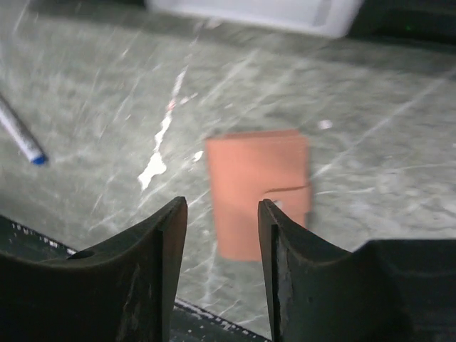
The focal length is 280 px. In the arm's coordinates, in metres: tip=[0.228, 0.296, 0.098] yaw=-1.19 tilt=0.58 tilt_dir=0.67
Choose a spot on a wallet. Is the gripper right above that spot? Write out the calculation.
Wallet: at (255, 167)
Where the gripper would land: (245, 162)
Offset right in the image ≈ 0.007 m
Offset up in the image ≈ -0.003 m
Image right, in the arm's axes = (cos(yaw), sin(yaw)) = (cos(-1.19), sin(-1.19)) = (0.372, -0.928)
Image up, in the arm's axes = (-sin(yaw), cos(yaw)) = (0.928, 0.372)
Move = offset right * image right + offset up * image up = 0.007 * (0.372, -0.928) + (-0.003) * (0.928, 0.372) = (0.000, -0.008) m
Target = tip + move = (0.228, 0.296) + (0.000, -0.008) = (0.228, 0.288) m
Length of the move = sqrt(0.000^2 + (-0.008)^2) = 0.008 m
Lined up (within 0.02 m)? 0.008 < 0.02, so yes
